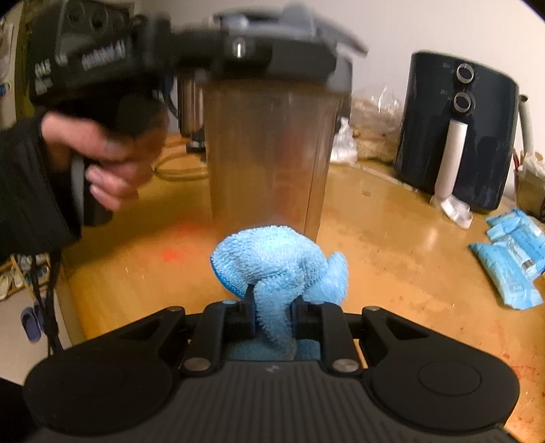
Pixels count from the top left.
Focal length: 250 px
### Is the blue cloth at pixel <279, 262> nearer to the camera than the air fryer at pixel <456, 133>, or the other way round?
The blue cloth.

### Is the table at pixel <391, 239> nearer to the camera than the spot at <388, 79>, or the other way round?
The table at pixel <391, 239>.

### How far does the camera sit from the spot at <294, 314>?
10.0 cm.

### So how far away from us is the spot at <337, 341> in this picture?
6.7 cm.

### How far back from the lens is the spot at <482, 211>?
37.4 cm.

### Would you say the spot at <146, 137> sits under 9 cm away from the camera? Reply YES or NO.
NO.

